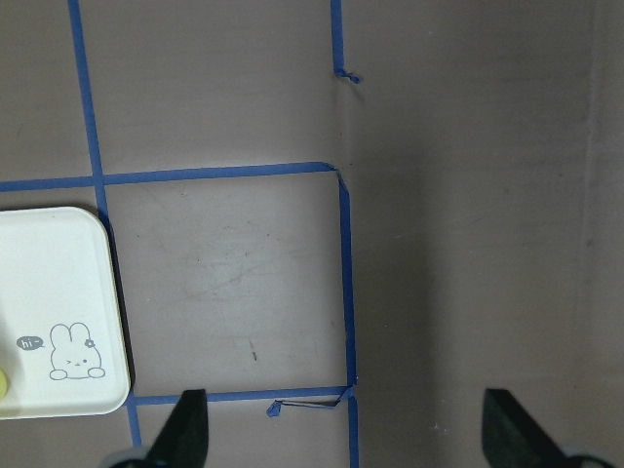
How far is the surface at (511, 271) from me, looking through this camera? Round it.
18 in
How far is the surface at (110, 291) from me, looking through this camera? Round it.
18 in
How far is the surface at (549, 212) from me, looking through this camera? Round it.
18 in
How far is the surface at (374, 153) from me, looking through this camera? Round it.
17 in
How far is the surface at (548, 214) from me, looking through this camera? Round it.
18 in
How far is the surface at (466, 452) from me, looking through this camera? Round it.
20 in
